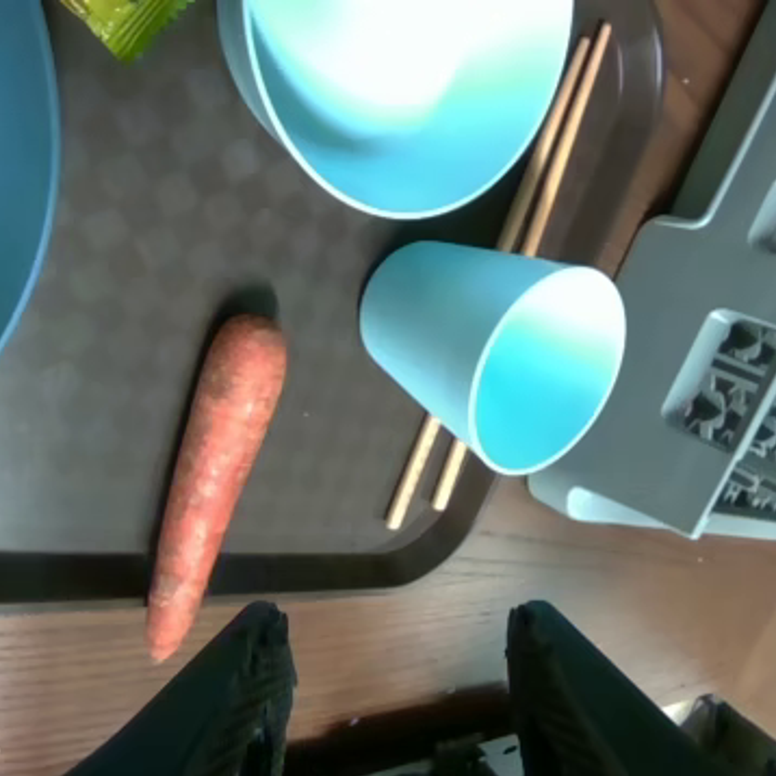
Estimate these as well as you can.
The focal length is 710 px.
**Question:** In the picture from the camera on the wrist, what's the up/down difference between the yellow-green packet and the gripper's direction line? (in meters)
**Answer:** 0.076 m up

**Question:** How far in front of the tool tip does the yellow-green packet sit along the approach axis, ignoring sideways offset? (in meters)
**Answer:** 0.124 m

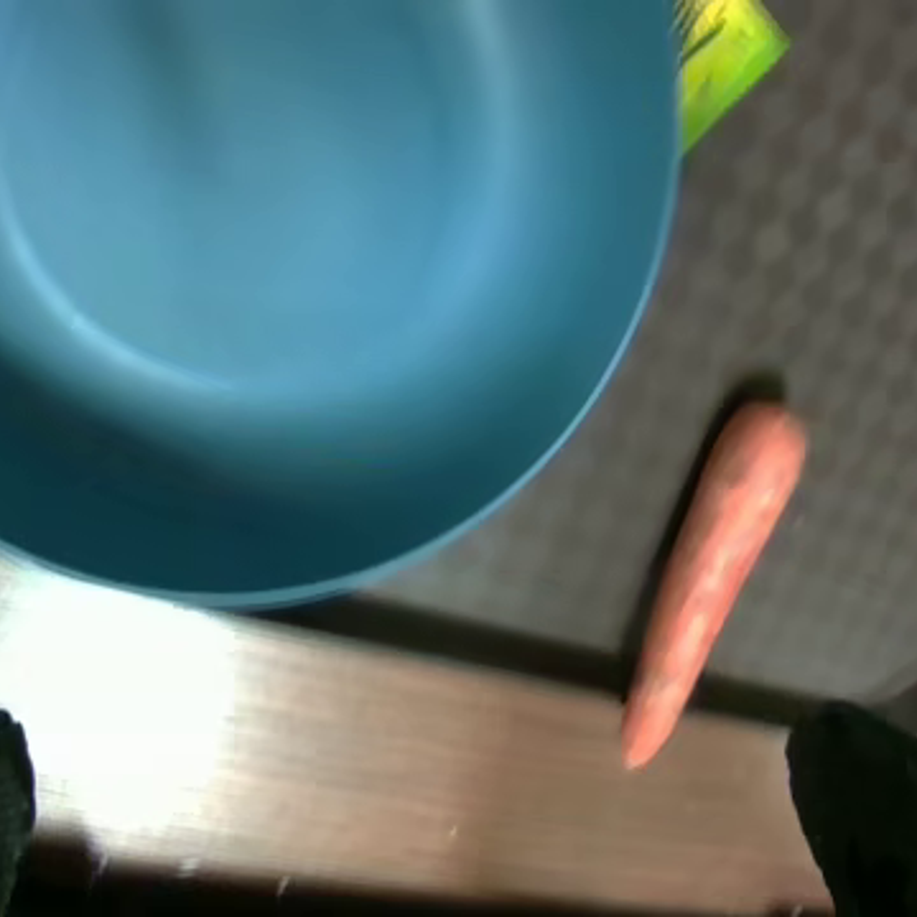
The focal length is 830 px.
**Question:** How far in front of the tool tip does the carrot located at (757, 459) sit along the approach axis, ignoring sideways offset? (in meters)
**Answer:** 0.169 m

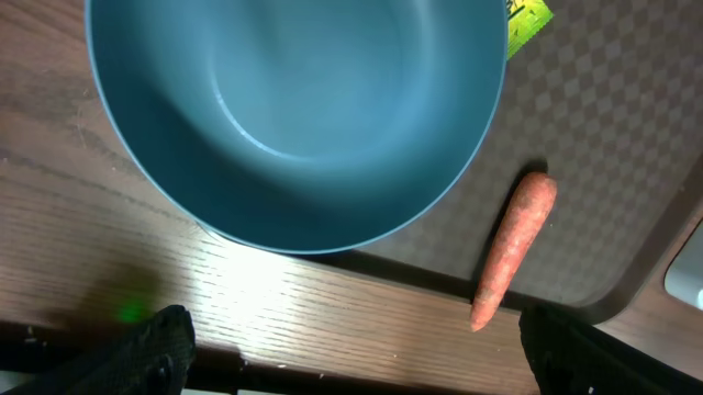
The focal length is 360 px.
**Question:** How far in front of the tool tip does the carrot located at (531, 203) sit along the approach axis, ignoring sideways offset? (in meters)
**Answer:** 0.162 m

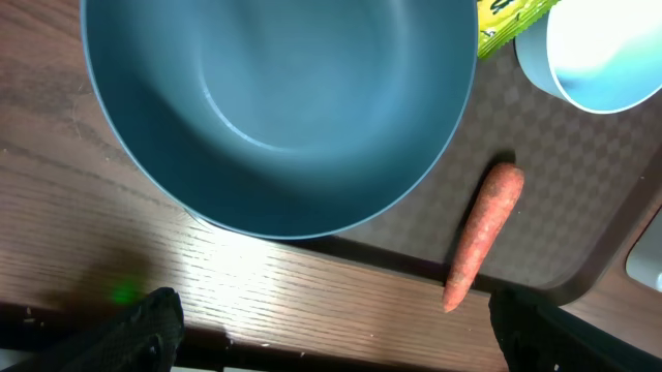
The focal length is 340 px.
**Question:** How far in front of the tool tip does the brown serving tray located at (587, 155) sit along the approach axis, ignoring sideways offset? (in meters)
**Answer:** 0.209 m

